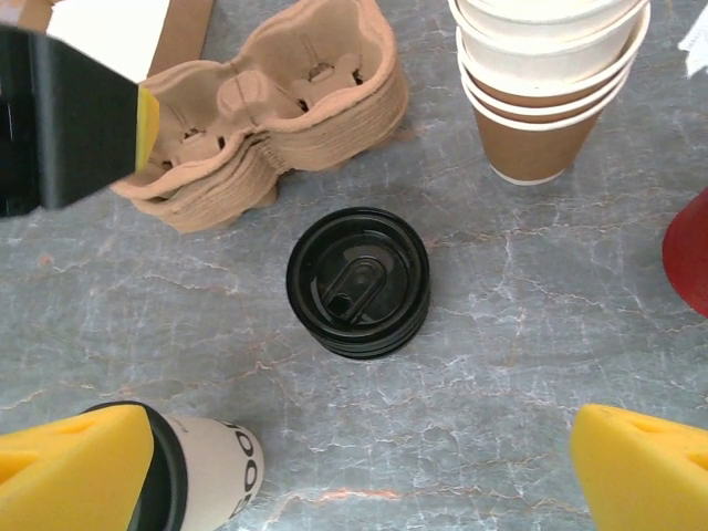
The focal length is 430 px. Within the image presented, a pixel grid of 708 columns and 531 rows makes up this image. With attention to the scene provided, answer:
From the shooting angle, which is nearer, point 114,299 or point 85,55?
point 85,55

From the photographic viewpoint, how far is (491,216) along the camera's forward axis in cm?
31.3

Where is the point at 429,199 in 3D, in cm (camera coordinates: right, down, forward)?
(5.5, -4.8, 33.1)

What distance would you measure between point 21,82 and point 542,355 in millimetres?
290

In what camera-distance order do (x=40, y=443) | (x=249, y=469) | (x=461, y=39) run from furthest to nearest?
(x=249, y=469) → (x=461, y=39) → (x=40, y=443)

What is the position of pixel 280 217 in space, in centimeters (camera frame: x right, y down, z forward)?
(-6.6, -3.8, 36.6)

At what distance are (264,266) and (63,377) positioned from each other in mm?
213

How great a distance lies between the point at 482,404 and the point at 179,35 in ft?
1.414

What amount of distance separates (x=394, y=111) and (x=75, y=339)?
1.131 feet

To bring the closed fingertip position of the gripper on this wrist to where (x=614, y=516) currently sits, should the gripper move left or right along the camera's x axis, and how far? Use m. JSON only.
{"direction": "right", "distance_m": 0.047}

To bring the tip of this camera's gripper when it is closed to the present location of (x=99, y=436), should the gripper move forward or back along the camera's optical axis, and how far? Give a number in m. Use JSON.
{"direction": "back", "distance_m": 0.017}

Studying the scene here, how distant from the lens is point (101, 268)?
16.06 inches

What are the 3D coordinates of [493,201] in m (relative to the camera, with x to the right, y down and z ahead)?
(0.099, -0.044, 0.316)

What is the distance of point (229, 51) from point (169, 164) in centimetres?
17.9

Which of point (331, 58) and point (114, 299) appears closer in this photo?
point (331, 58)

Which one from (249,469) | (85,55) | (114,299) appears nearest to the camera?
(85,55)

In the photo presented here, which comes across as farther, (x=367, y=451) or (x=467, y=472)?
(x=367, y=451)

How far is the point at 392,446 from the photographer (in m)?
0.285

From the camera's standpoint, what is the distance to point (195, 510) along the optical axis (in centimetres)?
21.3

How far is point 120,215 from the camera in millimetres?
421

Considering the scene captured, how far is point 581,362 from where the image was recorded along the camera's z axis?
0.880 feet

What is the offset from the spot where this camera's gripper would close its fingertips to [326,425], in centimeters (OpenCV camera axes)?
(-2.2, 7.9, 20.9)

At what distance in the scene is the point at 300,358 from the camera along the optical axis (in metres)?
0.323

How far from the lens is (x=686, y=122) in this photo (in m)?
0.294

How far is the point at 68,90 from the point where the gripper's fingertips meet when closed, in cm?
14.6

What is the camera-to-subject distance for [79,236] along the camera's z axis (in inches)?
16.92

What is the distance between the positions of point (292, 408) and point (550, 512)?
0.176m
